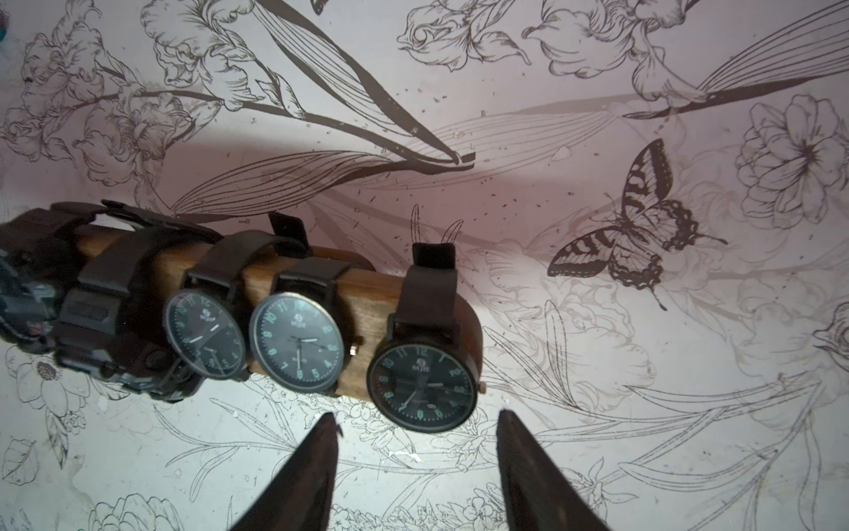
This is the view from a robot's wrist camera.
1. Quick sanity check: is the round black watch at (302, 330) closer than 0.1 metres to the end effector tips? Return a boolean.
true
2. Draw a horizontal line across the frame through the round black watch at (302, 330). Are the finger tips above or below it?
below
